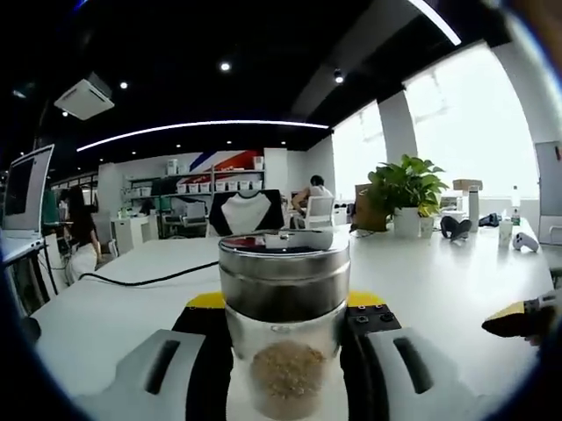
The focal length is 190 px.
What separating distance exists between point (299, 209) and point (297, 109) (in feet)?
7.166

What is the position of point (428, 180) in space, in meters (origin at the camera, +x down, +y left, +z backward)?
(-0.116, -0.574, -0.579)

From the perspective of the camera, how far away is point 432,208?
2.069 ft

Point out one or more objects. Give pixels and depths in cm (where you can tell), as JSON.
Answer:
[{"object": "smooth tabletop", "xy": [438, 281], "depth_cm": 26.6}, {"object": "black cable", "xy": [141, 283]}, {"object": "seasoning bottle", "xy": [284, 324], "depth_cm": 5.6}]

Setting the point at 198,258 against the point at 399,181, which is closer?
the point at 198,258

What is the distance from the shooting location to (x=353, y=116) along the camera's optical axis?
10.602 feet

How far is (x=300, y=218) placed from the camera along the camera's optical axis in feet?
8.912

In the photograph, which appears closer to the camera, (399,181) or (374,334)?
(374,334)

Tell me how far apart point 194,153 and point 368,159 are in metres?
4.530

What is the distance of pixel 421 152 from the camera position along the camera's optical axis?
195.2 centimetres

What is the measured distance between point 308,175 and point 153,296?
209.68 inches

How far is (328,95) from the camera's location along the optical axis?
286.6cm

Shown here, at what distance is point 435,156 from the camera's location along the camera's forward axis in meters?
1.750

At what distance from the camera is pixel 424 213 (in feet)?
2.006

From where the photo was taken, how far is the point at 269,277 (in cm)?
5.5

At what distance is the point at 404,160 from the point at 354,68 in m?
2.358

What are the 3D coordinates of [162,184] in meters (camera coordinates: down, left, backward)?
(-0.474, 2.432, -2.991)

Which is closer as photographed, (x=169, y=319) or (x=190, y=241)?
(x=169, y=319)
